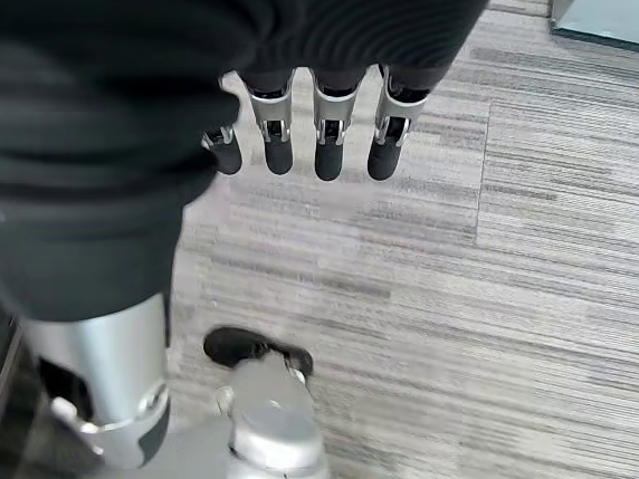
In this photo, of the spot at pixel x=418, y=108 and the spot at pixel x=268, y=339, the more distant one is the spot at pixel x=268, y=339.
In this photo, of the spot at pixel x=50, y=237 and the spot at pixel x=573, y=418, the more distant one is the spot at pixel x=573, y=418.
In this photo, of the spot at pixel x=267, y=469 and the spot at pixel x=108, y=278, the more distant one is the spot at pixel x=267, y=469.
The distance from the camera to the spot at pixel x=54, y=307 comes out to 5.8 cm.
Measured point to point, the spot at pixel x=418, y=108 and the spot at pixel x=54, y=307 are 13.2 cm apart.
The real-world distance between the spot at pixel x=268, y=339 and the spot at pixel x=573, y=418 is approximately 46.7 cm.
